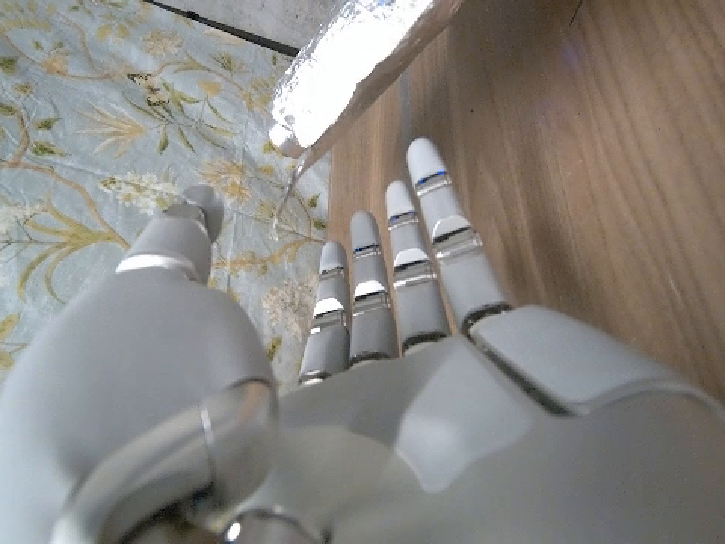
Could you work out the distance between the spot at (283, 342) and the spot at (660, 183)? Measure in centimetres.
45
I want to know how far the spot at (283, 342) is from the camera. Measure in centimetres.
51
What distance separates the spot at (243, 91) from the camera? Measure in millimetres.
678
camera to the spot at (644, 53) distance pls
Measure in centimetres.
22
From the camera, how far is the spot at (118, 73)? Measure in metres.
0.56
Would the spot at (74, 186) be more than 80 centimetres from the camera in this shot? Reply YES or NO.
NO
